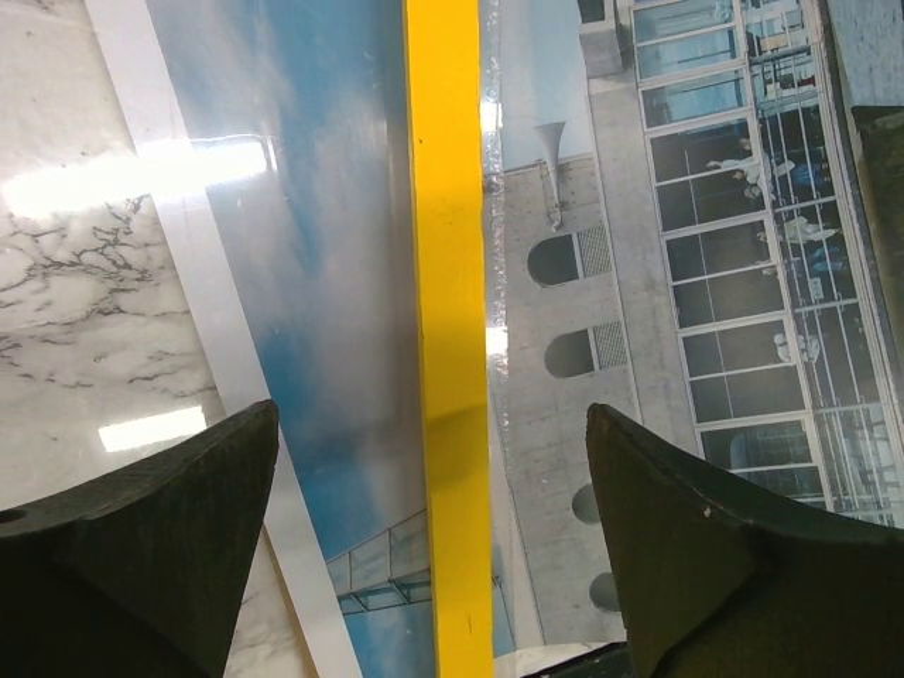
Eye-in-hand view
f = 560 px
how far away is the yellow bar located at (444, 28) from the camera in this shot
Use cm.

15.3cm

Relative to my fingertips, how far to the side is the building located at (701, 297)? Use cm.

right: 10.3cm

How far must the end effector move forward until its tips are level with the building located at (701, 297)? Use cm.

7.2cm

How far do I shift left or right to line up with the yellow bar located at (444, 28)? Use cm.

right: 0.3cm

